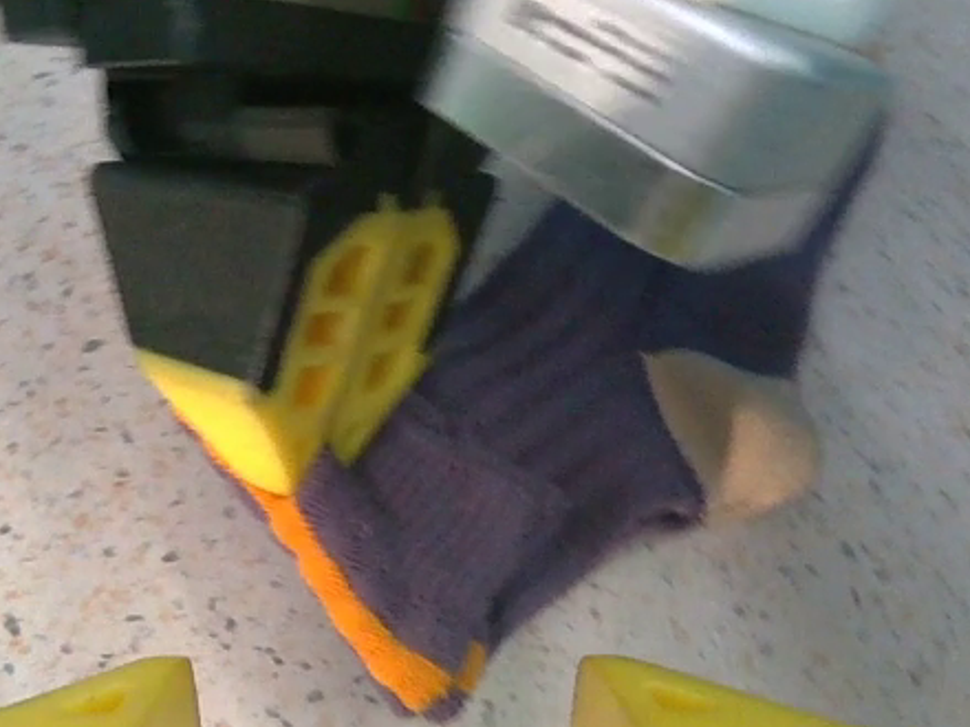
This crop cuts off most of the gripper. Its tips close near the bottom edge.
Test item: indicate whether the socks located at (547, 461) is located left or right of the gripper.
right
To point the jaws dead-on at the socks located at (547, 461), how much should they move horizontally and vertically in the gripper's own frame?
1.6 inches to the right, then 1.4 inches down
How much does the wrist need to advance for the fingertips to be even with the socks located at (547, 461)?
around 4.3 inches
